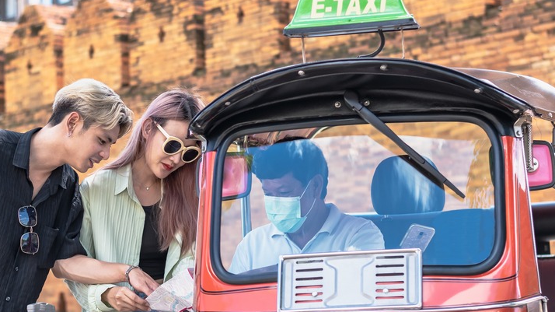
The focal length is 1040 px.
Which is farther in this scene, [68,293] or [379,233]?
[68,293]

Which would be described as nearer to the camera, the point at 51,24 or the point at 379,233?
the point at 379,233

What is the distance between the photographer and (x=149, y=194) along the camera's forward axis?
4712 millimetres

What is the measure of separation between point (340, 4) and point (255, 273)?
4.03 feet

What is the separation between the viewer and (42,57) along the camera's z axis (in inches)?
548

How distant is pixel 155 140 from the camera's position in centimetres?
458

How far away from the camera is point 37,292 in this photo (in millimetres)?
4367

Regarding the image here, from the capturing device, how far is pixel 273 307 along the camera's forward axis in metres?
3.53

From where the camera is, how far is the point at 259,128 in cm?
388

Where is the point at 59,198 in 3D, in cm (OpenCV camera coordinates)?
(-93, 18, 441)

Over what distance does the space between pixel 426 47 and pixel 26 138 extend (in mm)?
6040

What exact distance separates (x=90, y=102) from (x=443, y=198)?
158cm

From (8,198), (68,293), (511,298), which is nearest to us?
(511,298)

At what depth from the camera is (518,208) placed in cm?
348

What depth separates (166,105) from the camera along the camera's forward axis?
460 cm

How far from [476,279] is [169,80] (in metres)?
9.29

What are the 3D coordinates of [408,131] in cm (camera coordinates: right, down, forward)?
(47, -9, 372)

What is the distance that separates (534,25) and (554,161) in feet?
18.5

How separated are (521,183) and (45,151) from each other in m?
1.99

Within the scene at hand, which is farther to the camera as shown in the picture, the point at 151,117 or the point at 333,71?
the point at 151,117

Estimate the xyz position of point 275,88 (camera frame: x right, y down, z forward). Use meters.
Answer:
(-0.01, -0.24, 3.74)

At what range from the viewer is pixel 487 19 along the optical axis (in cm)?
937

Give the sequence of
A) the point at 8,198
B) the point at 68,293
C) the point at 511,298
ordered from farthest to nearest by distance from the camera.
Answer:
1. the point at 68,293
2. the point at 8,198
3. the point at 511,298
